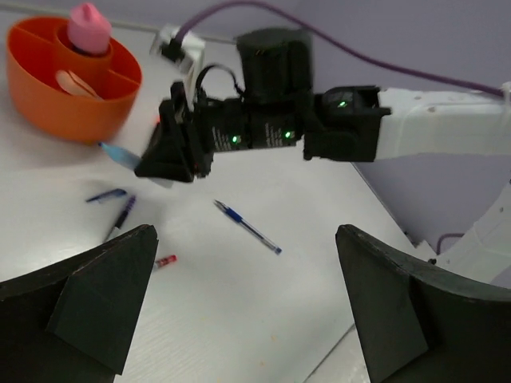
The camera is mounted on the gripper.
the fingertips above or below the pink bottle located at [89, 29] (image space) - Below.
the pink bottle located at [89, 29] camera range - 13.5 inches.
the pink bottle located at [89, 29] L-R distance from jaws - Left: 7.0 inches.
